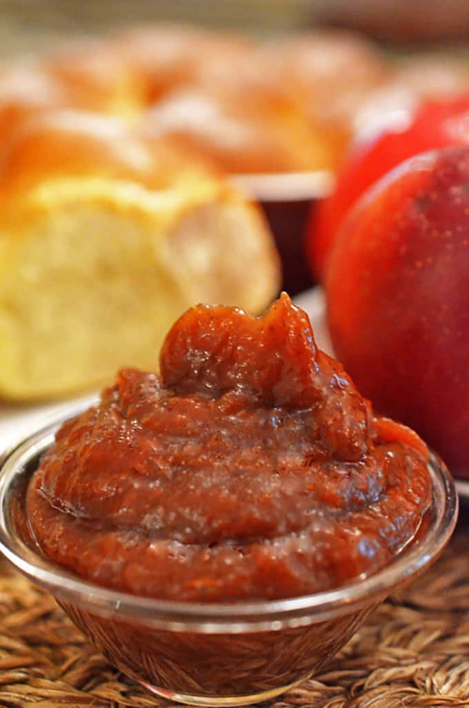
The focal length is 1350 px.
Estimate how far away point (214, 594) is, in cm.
20.1
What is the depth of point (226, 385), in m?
0.226
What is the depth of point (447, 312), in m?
0.263
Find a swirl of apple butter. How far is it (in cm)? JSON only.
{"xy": [230, 470], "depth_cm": 21.3}
